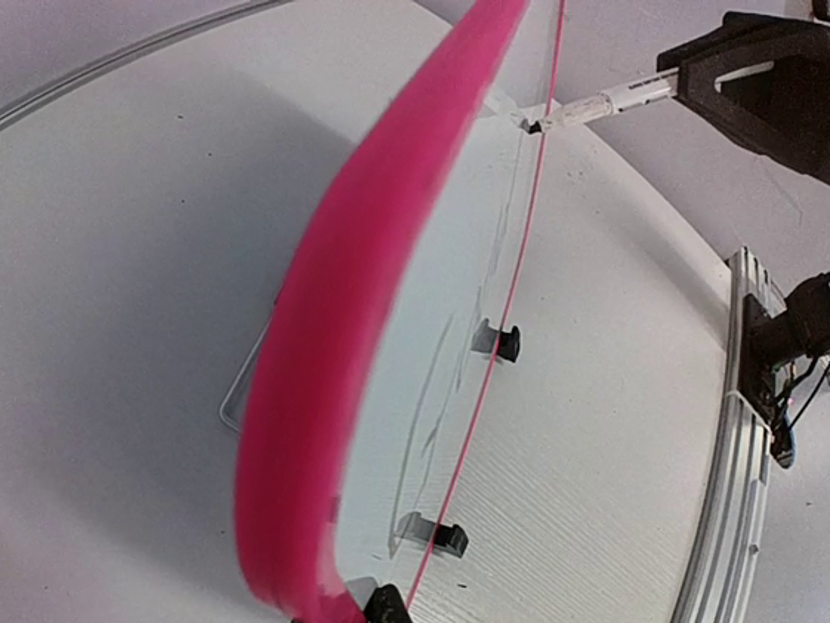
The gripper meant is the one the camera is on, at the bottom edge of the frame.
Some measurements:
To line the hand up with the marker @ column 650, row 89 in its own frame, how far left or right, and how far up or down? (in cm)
It's 10.7 centimeters right and 10.9 centimeters up.
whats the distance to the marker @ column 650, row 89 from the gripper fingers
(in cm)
I estimate 18.8 centimeters.
